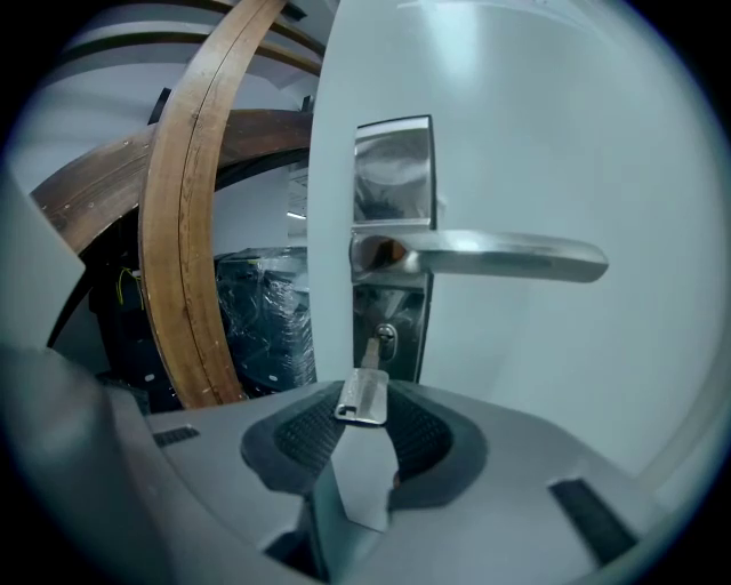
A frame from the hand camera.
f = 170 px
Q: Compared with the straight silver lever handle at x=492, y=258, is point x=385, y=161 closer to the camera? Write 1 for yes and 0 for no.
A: 0
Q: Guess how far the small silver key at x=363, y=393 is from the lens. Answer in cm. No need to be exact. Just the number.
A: 10
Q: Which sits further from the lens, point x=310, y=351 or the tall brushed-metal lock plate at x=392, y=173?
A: point x=310, y=351
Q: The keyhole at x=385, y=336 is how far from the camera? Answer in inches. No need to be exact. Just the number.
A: 6
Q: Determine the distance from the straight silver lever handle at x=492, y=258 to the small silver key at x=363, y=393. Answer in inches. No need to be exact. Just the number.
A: 4
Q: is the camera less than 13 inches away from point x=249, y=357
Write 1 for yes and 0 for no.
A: 0
